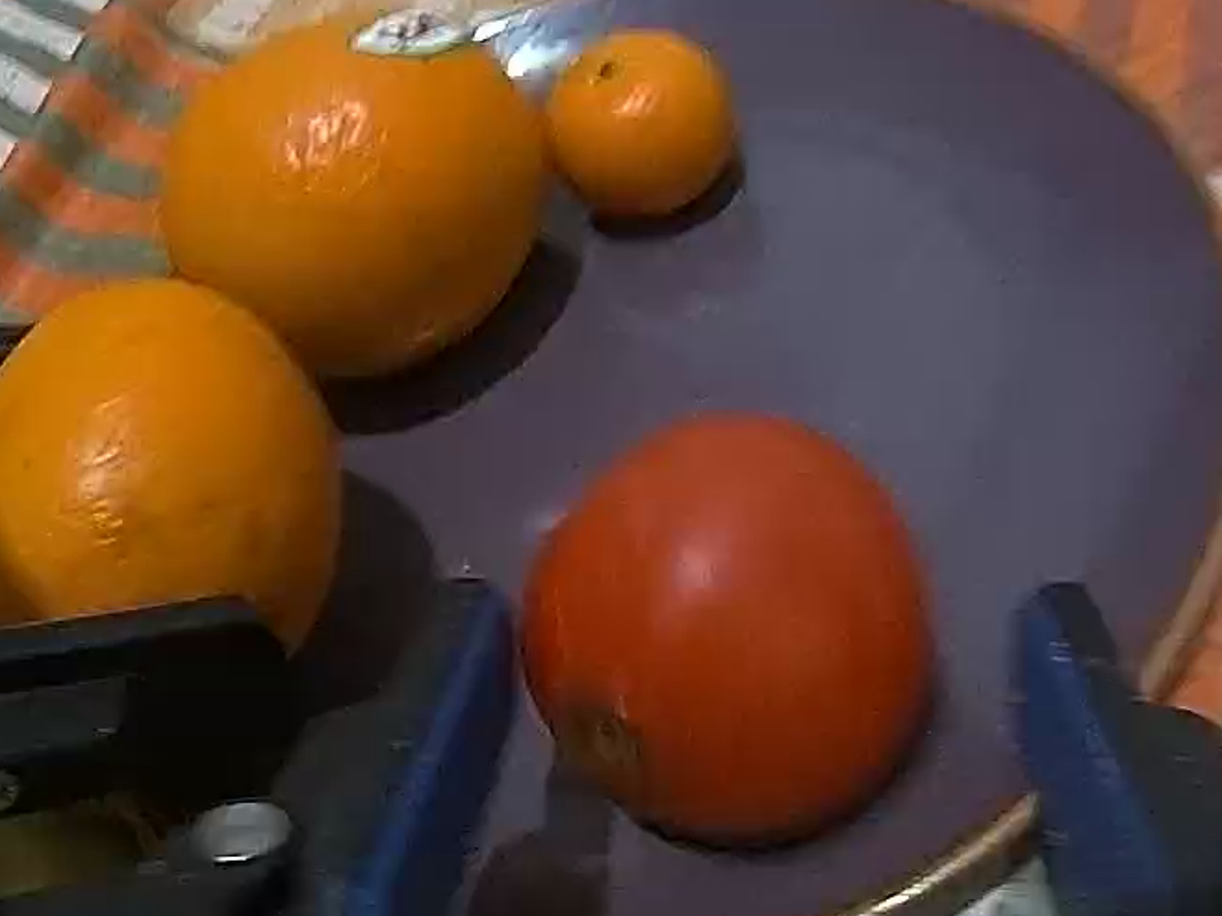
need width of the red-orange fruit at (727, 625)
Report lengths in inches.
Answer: 1.7in
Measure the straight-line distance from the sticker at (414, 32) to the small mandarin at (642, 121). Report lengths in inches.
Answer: 1.7in
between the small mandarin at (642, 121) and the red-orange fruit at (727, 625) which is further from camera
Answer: the small mandarin
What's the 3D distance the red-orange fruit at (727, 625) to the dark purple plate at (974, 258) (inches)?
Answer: 3.5in
